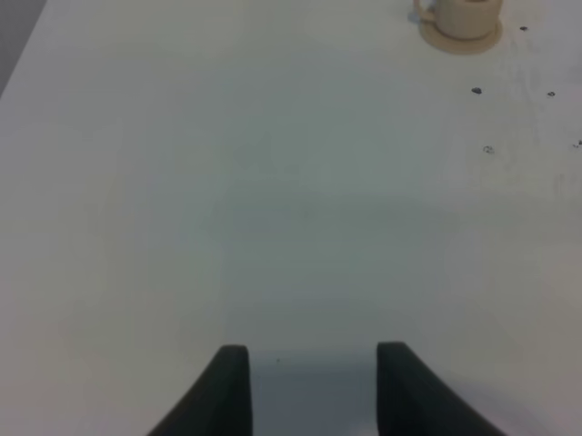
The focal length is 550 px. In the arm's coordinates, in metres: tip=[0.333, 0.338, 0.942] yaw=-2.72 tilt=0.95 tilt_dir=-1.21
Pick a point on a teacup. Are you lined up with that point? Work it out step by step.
Teacup: pixel (466, 14)
Spot straight below the gripper: below the picture
Error right in the picture ~ 0.157 m
Error up in the picture ~ 0.354 m
Picture right, in the arm's axes = (cos(yaw), sin(yaw)) = (cos(-2.72), sin(-2.72)) = (-0.912, -0.409)
Picture up, in the arm's axes = (-sin(yaw), cos(yaw)) = (0.409, -0.912)
Move = error right * picture right + error up * picture up = 0.157 * (-0.912, -0.409) + 0.354 * (0.409, -0.912) = (0.002, -0.387) m
Goal = tip + move = (0.333, 0.338) + (0.002, -0.387) = (0.335, -0.049) m
Distance to move = sqrt(0.002**2 + (-0.387)**2) = 0.387 m
Lined up (within 0.02 m)? 0.387 >= 0.02, so no
